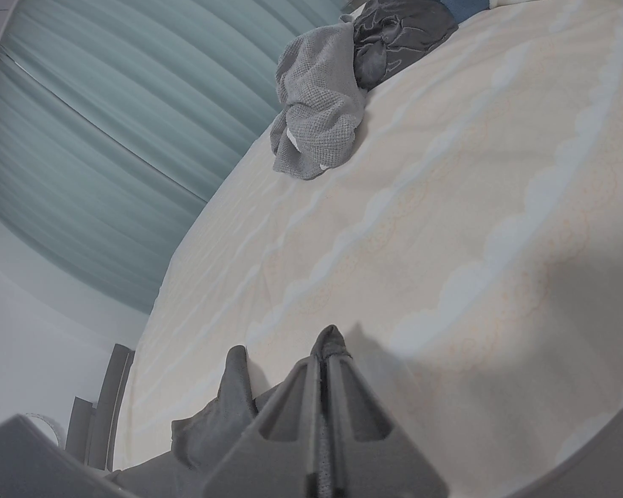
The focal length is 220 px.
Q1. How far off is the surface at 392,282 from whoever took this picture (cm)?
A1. The surface at 392,282 sits about 10.7 centimeters away.

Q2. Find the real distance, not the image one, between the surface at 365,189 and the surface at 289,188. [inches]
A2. 5.5 inches or so.

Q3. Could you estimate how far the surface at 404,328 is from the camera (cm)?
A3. Depth: 9.1 centimeters.

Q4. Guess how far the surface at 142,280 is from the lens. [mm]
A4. The depth is 1794 millimeters.

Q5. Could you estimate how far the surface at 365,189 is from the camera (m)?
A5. About 0.159 meters.

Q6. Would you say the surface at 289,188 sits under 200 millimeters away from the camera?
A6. no

